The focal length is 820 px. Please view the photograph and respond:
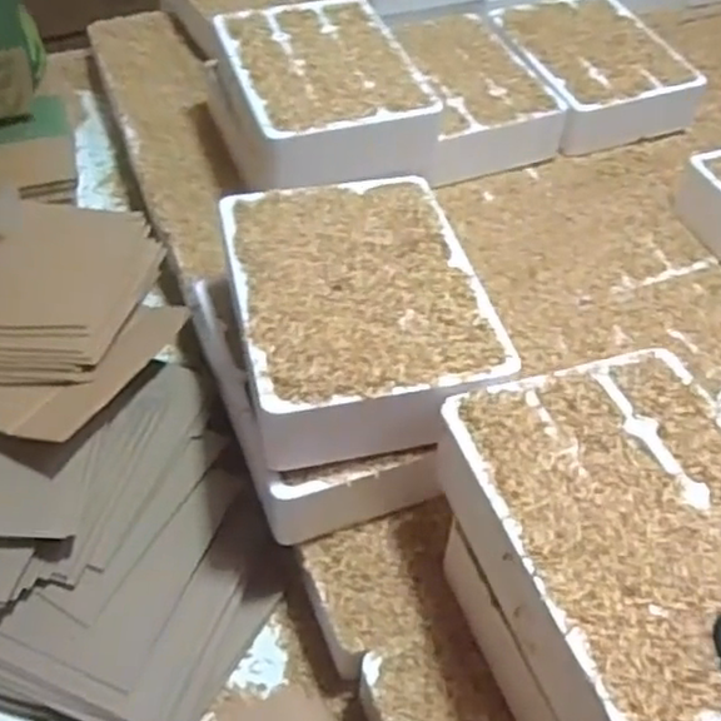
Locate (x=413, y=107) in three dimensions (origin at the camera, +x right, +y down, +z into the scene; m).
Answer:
(0.054, -0.260, 0.822)

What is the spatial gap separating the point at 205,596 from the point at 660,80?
2.703ft

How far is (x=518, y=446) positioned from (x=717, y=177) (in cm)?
52.9

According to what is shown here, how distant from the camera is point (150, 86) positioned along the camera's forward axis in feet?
3.562

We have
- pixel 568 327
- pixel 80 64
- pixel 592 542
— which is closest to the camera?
pixel 592 542

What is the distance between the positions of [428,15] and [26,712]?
0.943 meters

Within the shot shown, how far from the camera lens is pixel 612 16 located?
43.80 inches

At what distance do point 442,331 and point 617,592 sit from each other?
22.0 cm

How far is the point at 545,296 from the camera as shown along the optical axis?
2.786 ft

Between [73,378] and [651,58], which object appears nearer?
[73,378]

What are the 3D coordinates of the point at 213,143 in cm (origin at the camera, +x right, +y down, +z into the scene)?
(-18.6, -27.5, 101.6)

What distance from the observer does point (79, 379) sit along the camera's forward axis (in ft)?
2.227

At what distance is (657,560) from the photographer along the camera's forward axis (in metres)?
0.473

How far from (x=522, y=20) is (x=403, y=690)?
891 mm

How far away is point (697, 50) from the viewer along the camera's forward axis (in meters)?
1.232

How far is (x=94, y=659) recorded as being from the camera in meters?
0.618

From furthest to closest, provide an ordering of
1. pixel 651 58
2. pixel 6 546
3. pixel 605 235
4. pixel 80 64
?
pixel 80 64 > pixel 651 58 > pixel 605 235 > pixel 6 546

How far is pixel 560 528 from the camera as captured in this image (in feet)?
1.597

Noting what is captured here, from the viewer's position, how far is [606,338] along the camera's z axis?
0.820 meters

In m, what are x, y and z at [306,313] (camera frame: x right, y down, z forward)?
(-0.040, -0.035, 0.597)

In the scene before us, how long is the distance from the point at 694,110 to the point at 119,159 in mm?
789

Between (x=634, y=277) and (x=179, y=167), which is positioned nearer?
(x=634, y=277)

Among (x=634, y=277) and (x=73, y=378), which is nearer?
(x=73, y=378)
